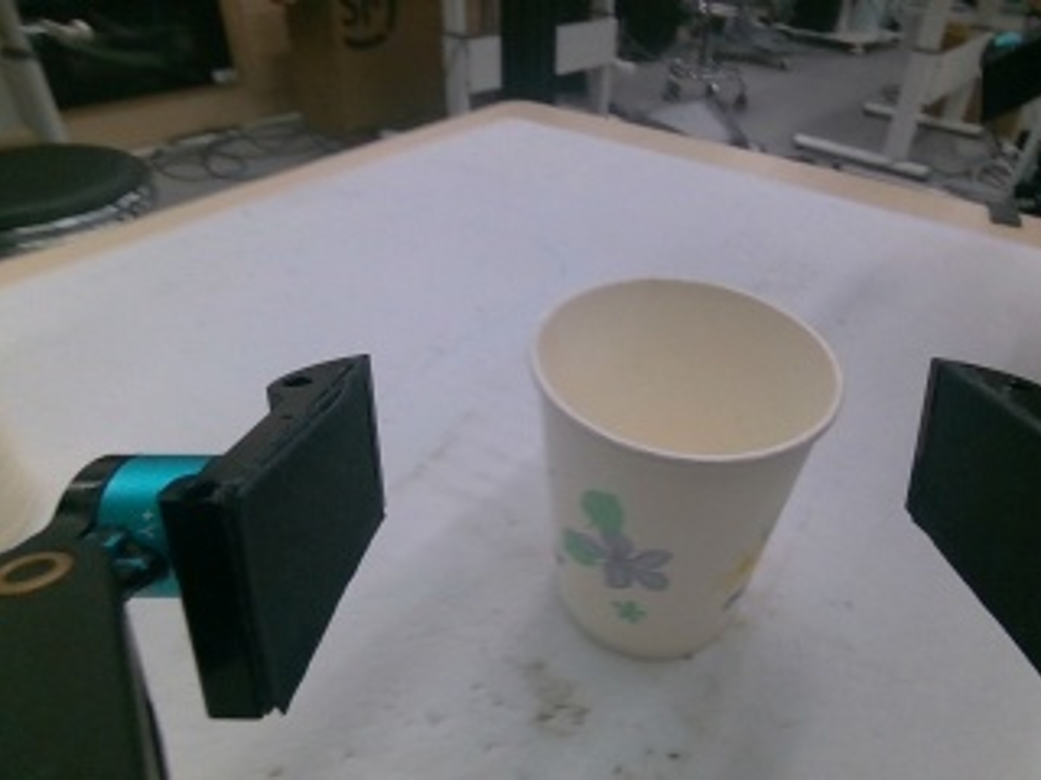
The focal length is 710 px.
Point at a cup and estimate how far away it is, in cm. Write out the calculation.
Location: (684, 375)
Edge pixels: (566, 610), (728, 291)
Span in the image = sqrt((728 - 566)^2 + (610 - 291)^2) = 358 px
True span: about 9.7 cm
Distance = focal length * true span / span in the image = 710 * 9.7 / 358 = 19.2 cm
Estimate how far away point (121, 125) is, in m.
2.270
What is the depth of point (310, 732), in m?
0.168
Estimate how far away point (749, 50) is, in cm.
410.3
